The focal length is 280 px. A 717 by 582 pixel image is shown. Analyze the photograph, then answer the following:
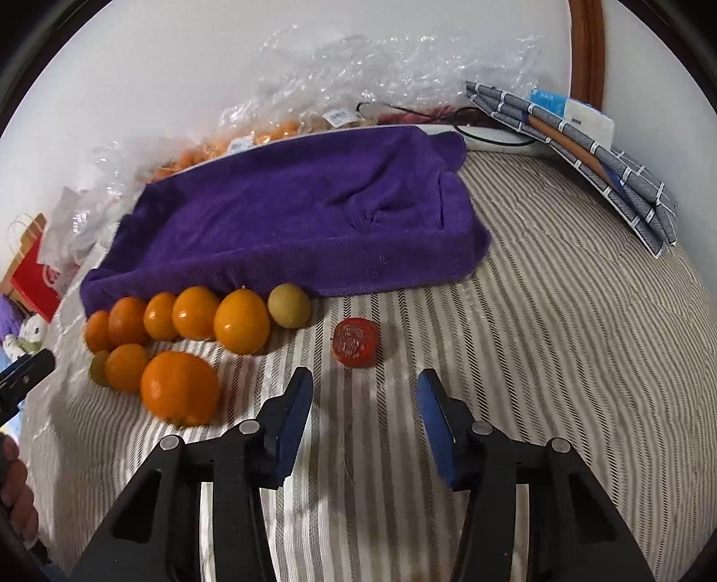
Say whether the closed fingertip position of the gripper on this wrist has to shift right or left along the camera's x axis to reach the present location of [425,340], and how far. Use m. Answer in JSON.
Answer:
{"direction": "right", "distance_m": 0.031}

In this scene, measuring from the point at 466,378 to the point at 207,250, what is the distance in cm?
22.1

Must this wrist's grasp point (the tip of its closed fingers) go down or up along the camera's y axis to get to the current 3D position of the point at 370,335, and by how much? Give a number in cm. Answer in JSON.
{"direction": "up", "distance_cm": 2.2}

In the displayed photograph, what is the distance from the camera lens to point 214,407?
0.115 m

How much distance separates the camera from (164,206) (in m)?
0.264

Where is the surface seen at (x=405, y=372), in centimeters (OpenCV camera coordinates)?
(2.0, 3.3, 13.1)

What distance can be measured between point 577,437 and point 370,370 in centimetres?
11.5

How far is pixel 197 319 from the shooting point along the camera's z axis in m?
0.140

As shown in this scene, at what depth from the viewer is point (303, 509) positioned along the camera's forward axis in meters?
0.093

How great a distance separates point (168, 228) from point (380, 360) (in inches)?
11.35

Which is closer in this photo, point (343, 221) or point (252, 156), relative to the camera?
point (343, 221)

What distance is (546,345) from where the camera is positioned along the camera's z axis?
0.127m

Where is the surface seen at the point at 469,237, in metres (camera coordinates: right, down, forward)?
(0.060, -0.037, 0.144)

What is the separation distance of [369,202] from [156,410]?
7.96 inches

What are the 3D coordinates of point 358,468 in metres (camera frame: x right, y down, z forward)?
(-0.002, 0.071, 0.105)

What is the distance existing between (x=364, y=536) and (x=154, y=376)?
11.9 centimetres

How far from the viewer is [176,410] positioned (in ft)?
0.323

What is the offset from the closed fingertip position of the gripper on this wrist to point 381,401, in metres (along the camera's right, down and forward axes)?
(0.007, 0.009, -0.006)

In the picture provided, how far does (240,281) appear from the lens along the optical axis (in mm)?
154

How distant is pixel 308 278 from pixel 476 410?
11.1 centimetres

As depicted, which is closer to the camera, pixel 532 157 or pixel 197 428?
pixel 197 428

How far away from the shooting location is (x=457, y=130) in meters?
0.264

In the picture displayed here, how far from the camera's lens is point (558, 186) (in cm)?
23.1

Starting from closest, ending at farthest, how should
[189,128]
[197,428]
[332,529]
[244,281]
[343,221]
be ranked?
[332,529] < [197,428] < [244,281] < [343,221] < [189,128]

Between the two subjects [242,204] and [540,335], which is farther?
[242,204]

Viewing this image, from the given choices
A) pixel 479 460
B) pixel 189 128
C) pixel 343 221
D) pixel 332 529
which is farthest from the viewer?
pixel 189 128

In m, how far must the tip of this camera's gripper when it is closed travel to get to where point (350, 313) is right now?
0.043
